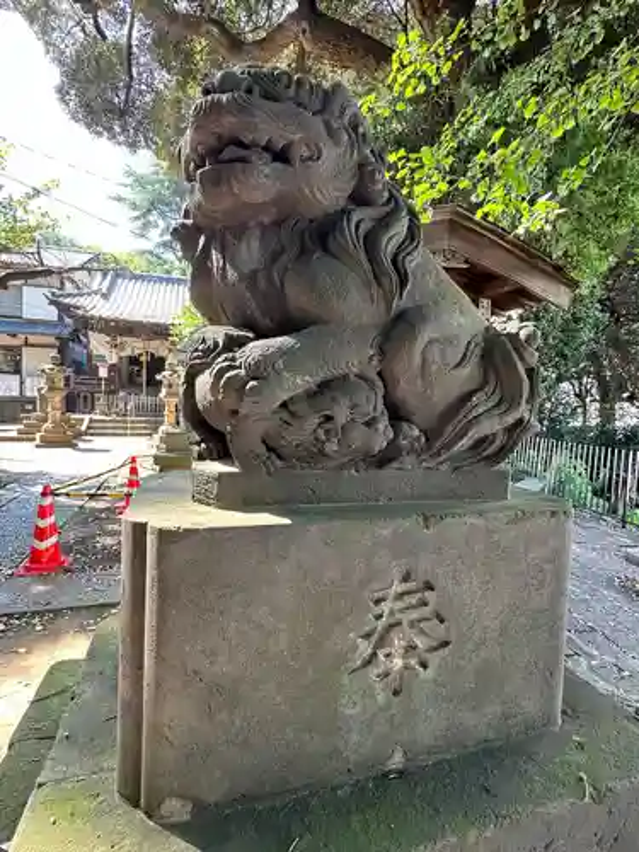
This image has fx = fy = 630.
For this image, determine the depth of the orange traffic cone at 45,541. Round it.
roughly 4.4 metres
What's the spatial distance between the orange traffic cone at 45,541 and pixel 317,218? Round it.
roughly 3.5 metres
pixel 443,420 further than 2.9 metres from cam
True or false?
false
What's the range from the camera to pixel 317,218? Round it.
roughly 1.7 metres
